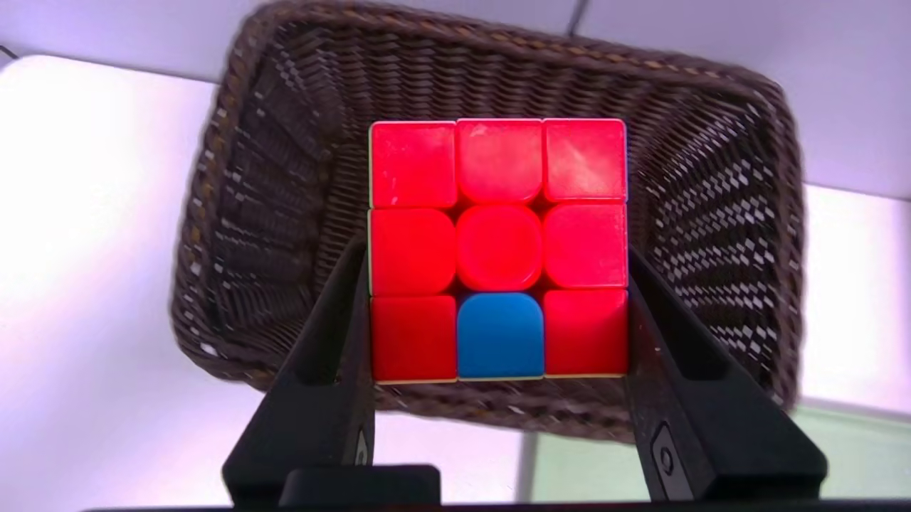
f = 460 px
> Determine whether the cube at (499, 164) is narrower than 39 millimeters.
Yes
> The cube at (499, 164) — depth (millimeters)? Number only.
106
